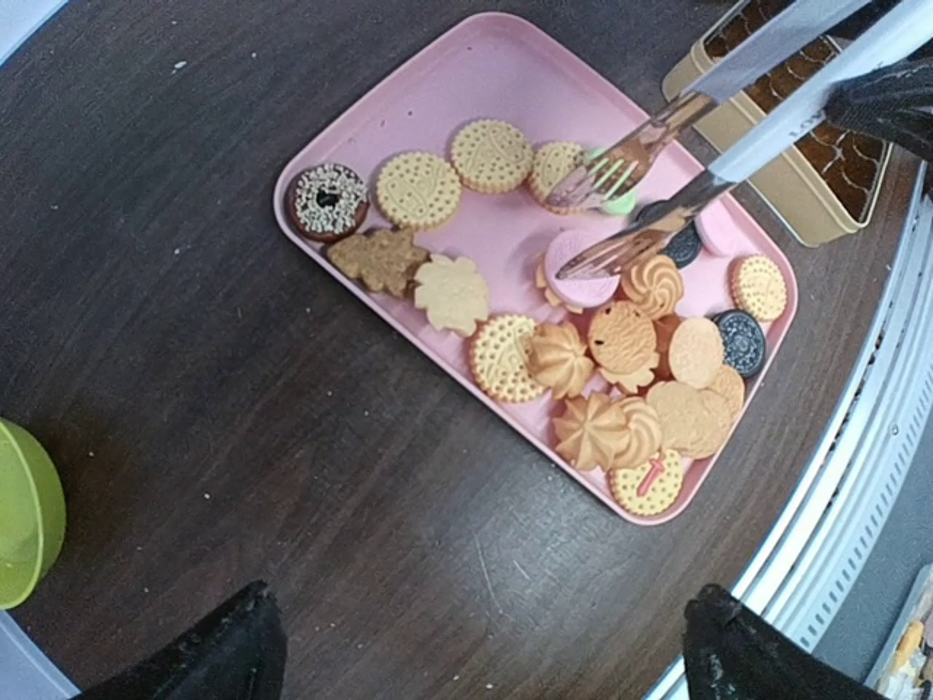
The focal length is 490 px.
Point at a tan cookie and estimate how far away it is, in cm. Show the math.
Location: (452, 290)
Edges: (451, 260), (451, 330)
Size in pixels = 330 - 260 = 70 px
Real size ~ 3.7 cm
Distance = focal length * real size / size in pixels = 490 * 3.7 / 70 = 25.9 cm
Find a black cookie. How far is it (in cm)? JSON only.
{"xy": [744, 336], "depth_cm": 28.7}
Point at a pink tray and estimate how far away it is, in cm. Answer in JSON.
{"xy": [493, 66], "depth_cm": 28.6}
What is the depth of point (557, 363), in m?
0.254
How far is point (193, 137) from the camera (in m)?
0.249
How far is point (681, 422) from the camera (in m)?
0.266
